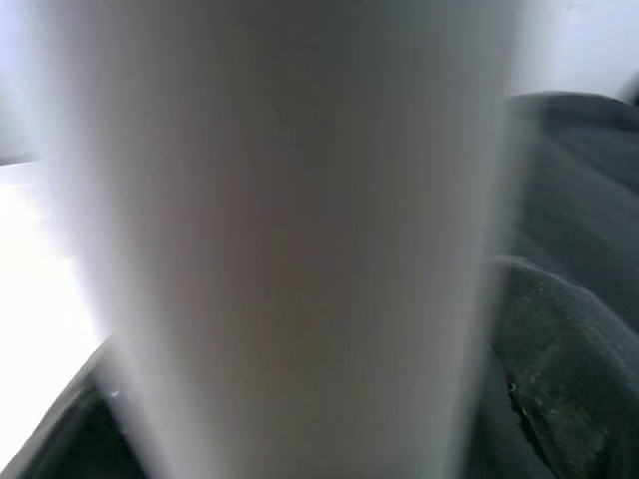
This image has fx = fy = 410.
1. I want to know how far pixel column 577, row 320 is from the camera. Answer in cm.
~6.1 centimetres
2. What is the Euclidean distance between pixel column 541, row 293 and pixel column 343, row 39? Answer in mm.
~58 millimetres
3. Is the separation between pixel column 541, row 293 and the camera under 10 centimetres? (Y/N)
Y
